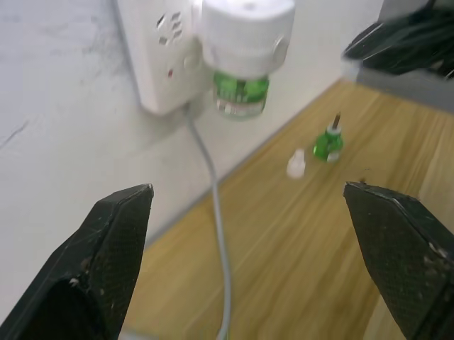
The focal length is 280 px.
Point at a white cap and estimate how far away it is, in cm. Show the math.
Location: (296, 163)
Endpoints: (296, 150), (296, 178)
Size in the image = 178 - 150 = 28 px
Physical size ≈ 4.3 cm
Distance from the camera = focal length · physical size / size in the image = 280 · 4.3 / 28 = 43.0 cm
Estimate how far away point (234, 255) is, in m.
0.33
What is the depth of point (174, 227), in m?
0.36
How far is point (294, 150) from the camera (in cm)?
46.3
